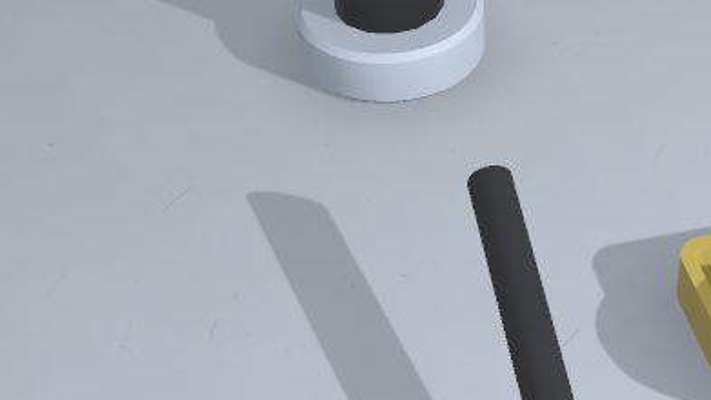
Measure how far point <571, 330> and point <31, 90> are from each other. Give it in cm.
about 37.1 cm
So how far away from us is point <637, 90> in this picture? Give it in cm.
about 83.5 cm
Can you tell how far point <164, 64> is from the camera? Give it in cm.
about 88.8 cm
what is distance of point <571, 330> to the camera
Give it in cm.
about 70.0 cm
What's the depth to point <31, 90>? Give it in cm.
about 87.9 cm
